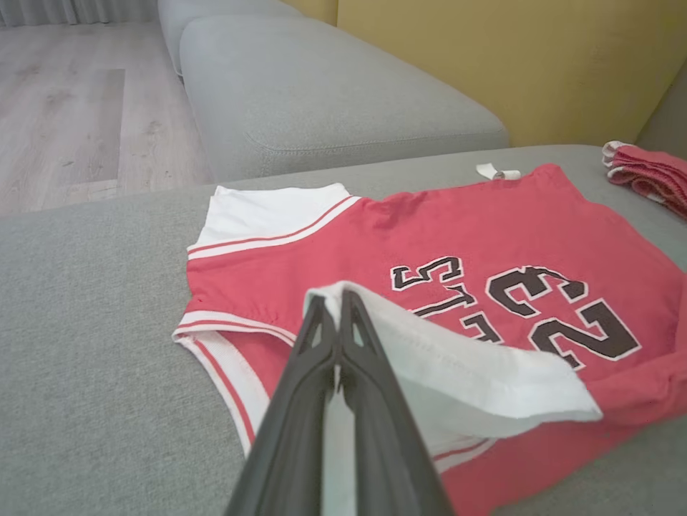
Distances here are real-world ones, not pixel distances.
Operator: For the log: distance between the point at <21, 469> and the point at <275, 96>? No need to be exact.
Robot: 63 centimetres.
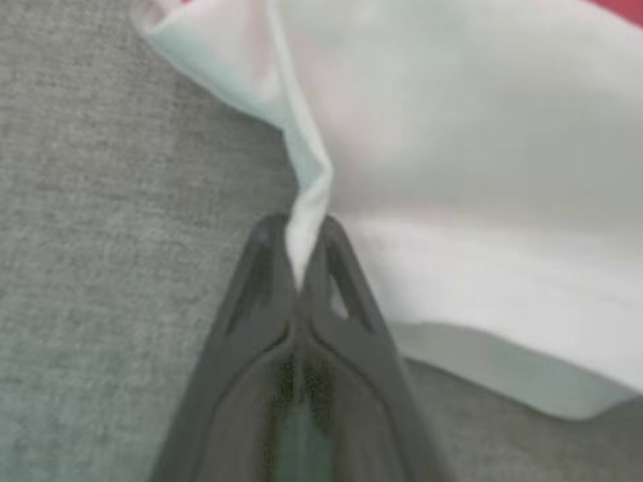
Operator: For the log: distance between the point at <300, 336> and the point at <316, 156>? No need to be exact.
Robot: 3 centimetres.
